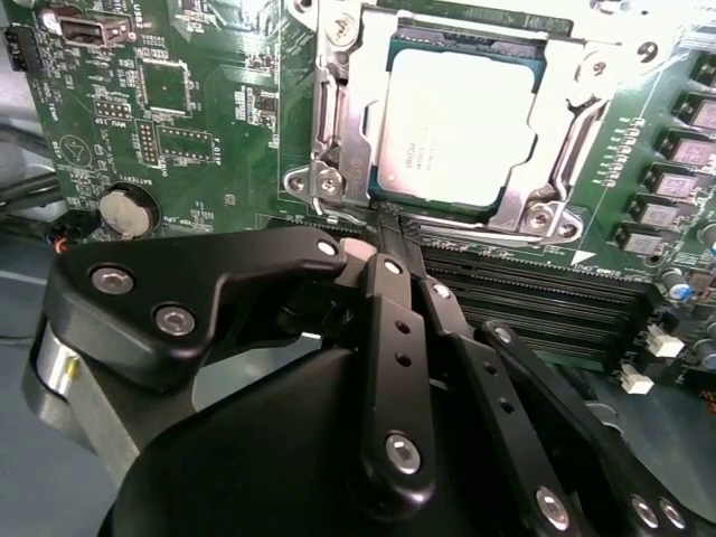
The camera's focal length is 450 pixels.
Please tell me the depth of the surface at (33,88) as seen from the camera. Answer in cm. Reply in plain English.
The estimated depth of the surface at (33,88) from the camera is 15.2 centimetres.
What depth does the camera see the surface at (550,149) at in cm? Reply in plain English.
The range from the camera to the surface at (550,149) is 12.9 centimetres.
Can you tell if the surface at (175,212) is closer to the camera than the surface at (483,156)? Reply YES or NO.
NO
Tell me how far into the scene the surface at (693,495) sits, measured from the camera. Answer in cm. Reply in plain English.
From the lens, the surface at (693,495) is about 14.5 centimetres away.
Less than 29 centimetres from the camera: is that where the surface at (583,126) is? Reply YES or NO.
YES
